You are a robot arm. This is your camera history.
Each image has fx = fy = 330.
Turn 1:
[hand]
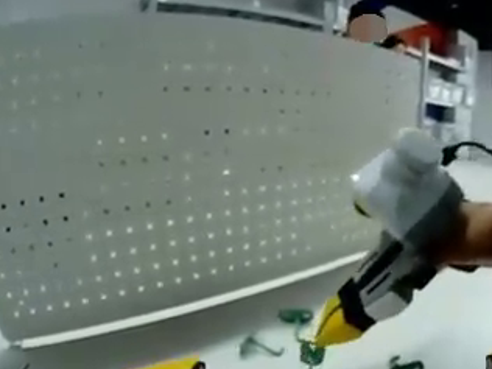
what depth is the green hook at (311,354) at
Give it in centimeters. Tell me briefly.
Approximately 28.3 centimetres.
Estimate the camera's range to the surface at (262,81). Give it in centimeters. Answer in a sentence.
That's 41.1 centimetres.
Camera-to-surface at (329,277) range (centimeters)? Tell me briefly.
Roughly 49.7 centimetres.
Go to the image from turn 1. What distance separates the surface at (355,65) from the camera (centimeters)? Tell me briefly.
Close to 46.7 centimetres.
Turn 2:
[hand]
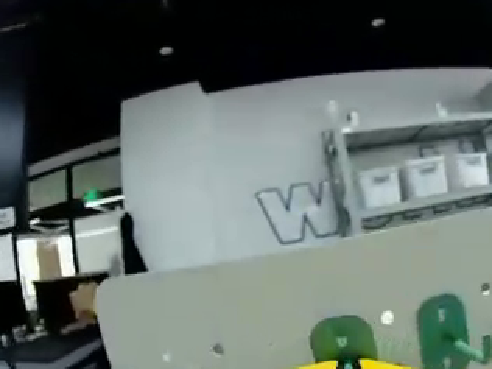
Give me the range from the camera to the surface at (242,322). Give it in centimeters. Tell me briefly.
13.6 centimetres, roughly.
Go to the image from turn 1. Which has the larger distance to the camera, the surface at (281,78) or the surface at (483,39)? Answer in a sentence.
I'd go with the surface at (483,39).
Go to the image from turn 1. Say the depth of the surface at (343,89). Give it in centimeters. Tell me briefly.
46.8 centimetres from the camera.
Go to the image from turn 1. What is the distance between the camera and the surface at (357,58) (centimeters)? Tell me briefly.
Estimated at 46.6 centimetres.
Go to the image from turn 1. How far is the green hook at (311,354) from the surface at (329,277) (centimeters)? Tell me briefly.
Somewhere around 22.7 centimetres.
